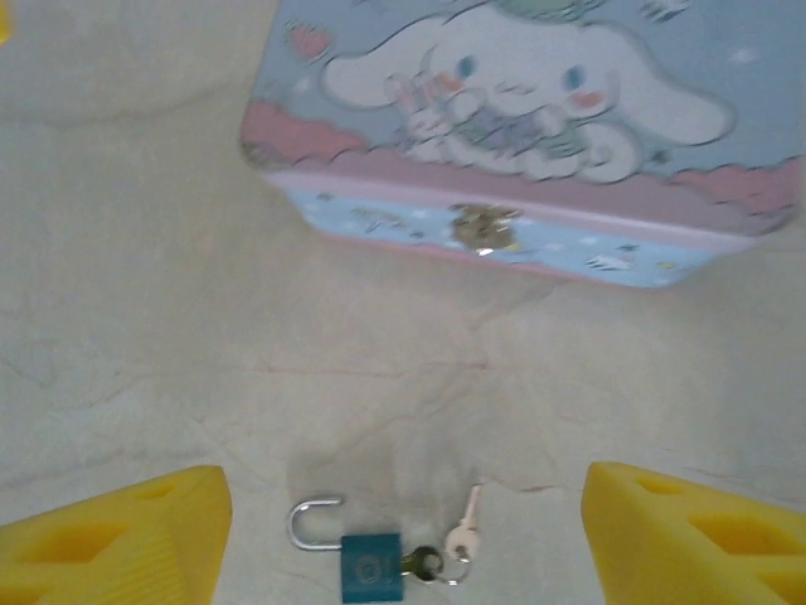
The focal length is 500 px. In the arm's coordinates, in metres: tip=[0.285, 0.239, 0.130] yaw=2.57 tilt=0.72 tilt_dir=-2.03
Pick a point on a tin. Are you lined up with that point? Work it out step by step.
Tin: at (529, 151)
Going straight down, the gripper lands at: (432, 457)
Offset right in the image ≈ 0.036 m
Offset up in the image ≈ 0.093 m
Image right, in the arm's axes = (cos(yaw), sin(yaw)) = (cos(2.57), sin(2.57)) = (-0.841, 0.541)
Image up, in the arm's axes = (-sin(yaw), cos(yaw)) = (-0.541, -0.841)
Move = offset right × image right + offset up × image up = 0.036 × (-0.841, 0.541) + 0.093 × (-0.541, -0.841) = (-0.081, -0.059) m
New position = tip + move = (0.285, 0.239) + (-0.081, -0.059) = (0.204, 0.180) m
Length of the move = √((-0.081)² + (-0.059)²) = 0.100 m
Lined up (within 0.02 m)? 0.100 ≥ 0.02, so no
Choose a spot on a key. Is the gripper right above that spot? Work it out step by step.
Key: at (464, 522)
Going straight down, the gripper lands at: (432, 457)
Offset right in the image ≈ 0.012 m
Offset up in the image ≈ -0.027 m
Image right, in the arm's axes = (cos(yaw), sin(yaw)) = (cos(2.57), sin(2.57)) = (-0.841, 0.541)
Image up, in the arm's axes = (-sin(yaw), cos(yaw)) = (-0.541, -0.841)
Move = offset right × image right + offset up × image up = 0.012 × (-0.841, 0.541) + (-0.027) × (-0.541, -0.841) = (0.005, 0.029) m
New position = tip + move = (0.285, 0.239) + (0.005, 0.029) = (0.290, 0.268) m
Length of the move = √(0.005² + 0.029²) = 0.029 m
Lined up (within 0.02 m)? 0.029 ≥ 0.02, so no
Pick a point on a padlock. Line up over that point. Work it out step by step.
Padlock: at (369, 565)
Going straight down, the gripper lands at: (432, 457)
Offset right in the image ≈ -0.026 m
Offset up in the image ≈ -0.041 m
Image right, in the arm's axes = (cos(yaw), sin(yaw)) = (cos(2.57), sin(2.57)) = (-0.841, 0.541)
Image up, in the arm's axes = (-sin(yaw), cos(yaw)) = (-0.541, -0.841)
Move = offset right × image right + offset up × image up = -0.026 × (-0.841, 0.541) + (-0.041) × (-0.541, -0.841) = (0.044, 0.020) m
New position = tip + move = (0.285, 0.239) + (0.044, 0.020) = (0.329, 0.259) m
Length of the move = √(0.044² + 0.020²) = 0.048 m
Already lined up (within 0.02 m)? 0.048 ≥ 0.02, so no
